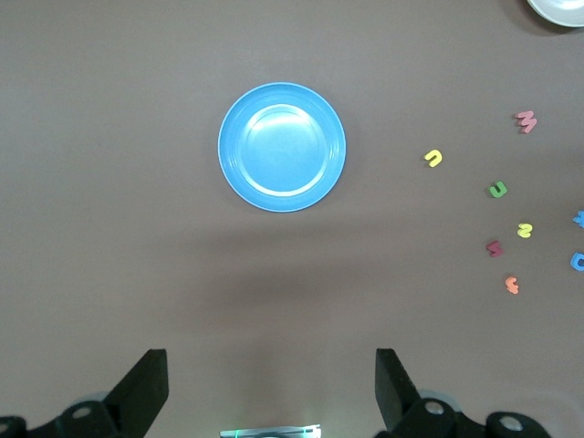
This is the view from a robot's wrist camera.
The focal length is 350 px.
**Question:** what depth is the blue plate at (x=281, y=147) at
Measure in centimeters. Just the number.
**Answer:** 56.6

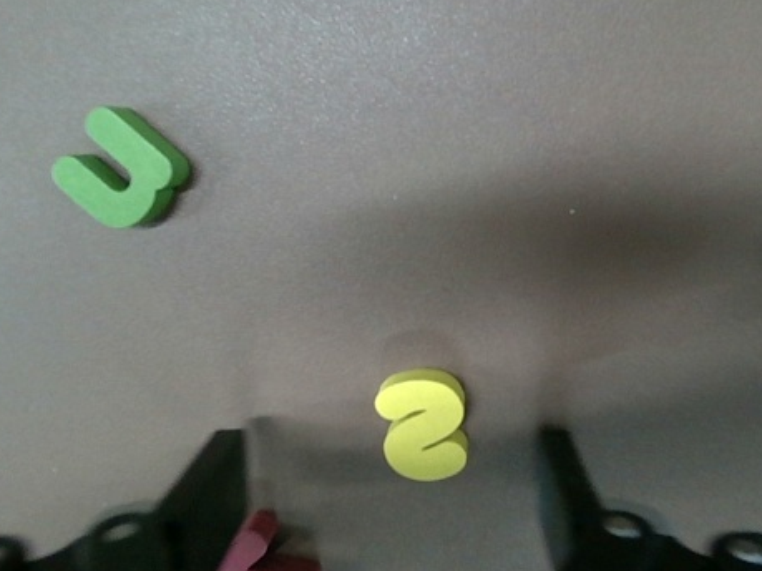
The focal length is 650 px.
**Question:** what depth is the dark red letter at (x=269, y=561) at
Measure in centimeters. Just the number.
**Answer:** 16.1

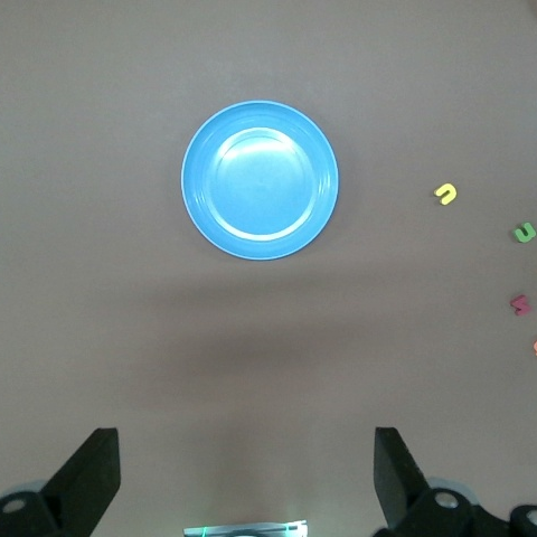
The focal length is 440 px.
**Question:** what depth is the blue plate at (x=258, y=179) at
Measure in centimeters. Just the number.
**Answer:** 56.5

